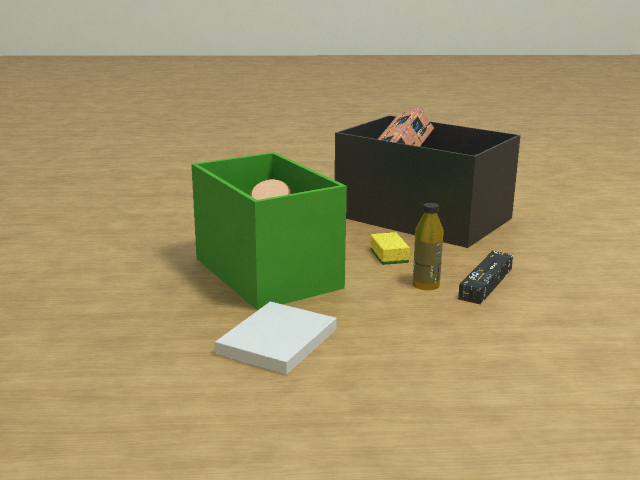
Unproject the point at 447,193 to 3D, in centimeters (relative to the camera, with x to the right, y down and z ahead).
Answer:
(29.5, -10.8, 179.0)

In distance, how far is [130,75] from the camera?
4069 mm

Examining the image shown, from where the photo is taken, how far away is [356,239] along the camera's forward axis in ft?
6.063

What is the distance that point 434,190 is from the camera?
1808 millimetres

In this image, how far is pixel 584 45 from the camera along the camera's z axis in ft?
16.208

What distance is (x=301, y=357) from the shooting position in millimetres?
1305

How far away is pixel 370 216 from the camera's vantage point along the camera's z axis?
6.359 feet

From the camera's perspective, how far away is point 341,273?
5.144ft

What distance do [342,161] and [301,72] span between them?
238.0cm

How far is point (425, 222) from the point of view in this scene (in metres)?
1.541

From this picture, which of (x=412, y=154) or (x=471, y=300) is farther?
(x=412, y=154)

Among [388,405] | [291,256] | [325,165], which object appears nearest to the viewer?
[388,405]

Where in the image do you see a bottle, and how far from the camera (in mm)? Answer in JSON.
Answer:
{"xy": [428, 249], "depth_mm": 1548}

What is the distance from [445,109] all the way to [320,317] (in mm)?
2086

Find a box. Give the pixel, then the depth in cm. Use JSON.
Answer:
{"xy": [276, 337], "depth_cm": 133.5}

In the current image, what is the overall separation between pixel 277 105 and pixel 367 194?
1.534 metres

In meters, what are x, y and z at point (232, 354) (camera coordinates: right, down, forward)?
(-0.148, 0.194, 1.310)

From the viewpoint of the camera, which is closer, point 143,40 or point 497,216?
point 497,216

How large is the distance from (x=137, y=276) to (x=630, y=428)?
1.000m
